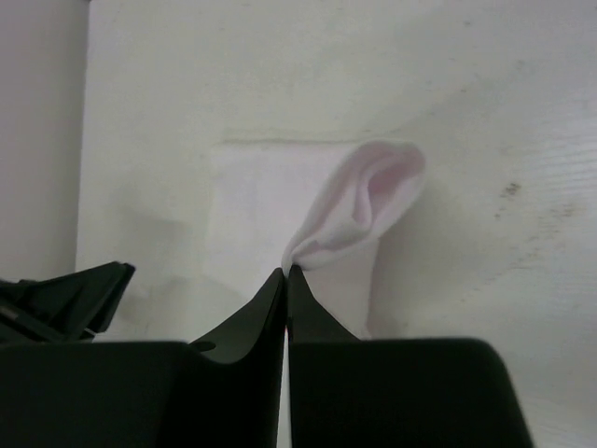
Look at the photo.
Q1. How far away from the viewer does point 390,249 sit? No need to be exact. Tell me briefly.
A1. About 28 cm from the camera.

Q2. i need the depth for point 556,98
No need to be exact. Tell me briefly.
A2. About 21 cm.

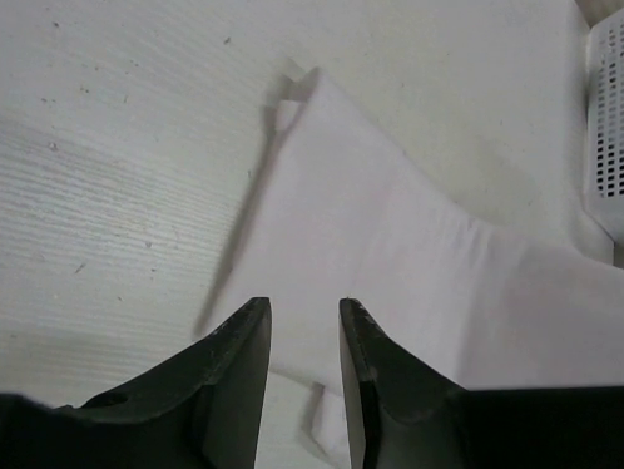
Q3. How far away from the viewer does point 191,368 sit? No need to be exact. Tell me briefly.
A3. About 9 cm from the camera.

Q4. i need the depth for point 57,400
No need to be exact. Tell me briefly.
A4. About 17 cm.

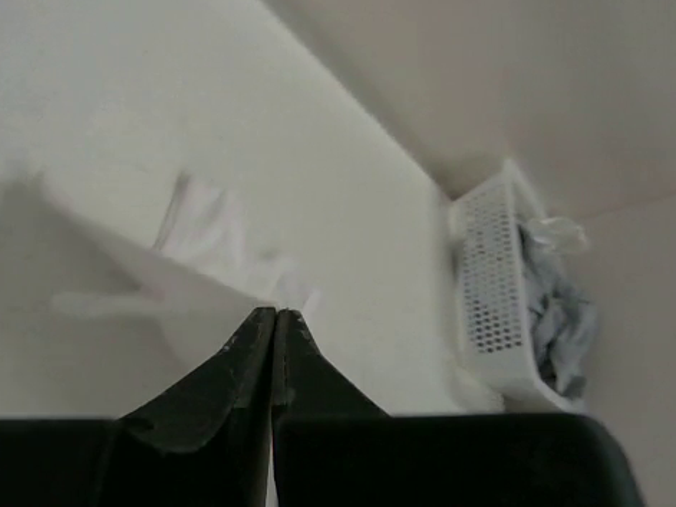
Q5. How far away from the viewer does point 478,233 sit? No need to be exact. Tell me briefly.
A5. About 84 cm from the camera.

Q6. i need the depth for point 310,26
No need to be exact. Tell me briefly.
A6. About 65 cm.

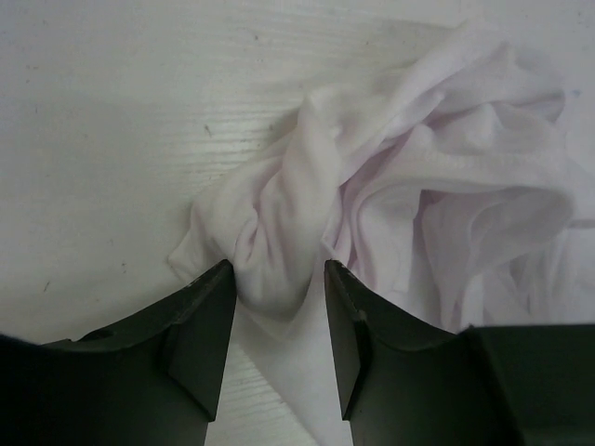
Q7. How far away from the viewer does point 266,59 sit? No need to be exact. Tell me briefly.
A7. About 17 cm from the camera.

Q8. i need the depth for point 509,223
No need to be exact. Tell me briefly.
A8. About 15 cm.

